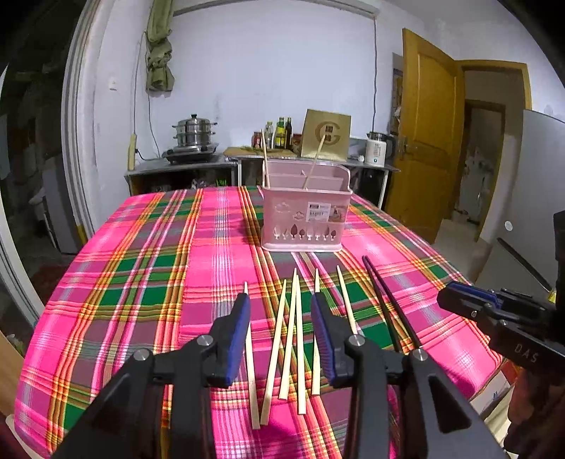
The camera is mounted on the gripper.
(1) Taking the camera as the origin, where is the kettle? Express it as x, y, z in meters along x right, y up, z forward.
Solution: (0.650, 0.609, 1.241)
